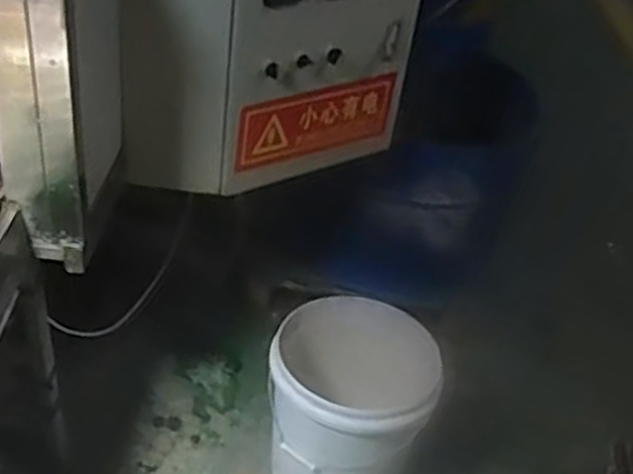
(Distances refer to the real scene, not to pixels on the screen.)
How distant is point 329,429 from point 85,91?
0.743 meters

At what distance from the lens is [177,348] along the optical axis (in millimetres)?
1966

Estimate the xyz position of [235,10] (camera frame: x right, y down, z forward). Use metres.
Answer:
(-0.135, -0.359, 1.252)

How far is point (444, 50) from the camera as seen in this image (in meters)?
2.358

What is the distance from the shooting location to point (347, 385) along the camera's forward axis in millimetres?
1484

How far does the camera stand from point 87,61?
112.0cm

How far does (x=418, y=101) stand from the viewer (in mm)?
2395

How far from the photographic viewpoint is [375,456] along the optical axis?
4.791ft

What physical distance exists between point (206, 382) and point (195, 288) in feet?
0.854

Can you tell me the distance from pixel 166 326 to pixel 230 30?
3.019 ft

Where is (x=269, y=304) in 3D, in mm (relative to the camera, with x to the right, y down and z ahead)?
(-128, 169, 1964)

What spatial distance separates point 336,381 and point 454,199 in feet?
1.838

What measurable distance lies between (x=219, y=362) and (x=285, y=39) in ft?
2.830

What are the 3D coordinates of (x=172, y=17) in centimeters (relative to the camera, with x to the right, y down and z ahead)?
(-24.0, -35.8, 126.6)

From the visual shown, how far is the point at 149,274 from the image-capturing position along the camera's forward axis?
167.2 centimetres

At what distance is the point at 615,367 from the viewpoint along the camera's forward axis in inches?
103.64

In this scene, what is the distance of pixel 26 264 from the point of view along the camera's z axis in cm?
119.5

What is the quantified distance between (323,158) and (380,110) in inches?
5.47
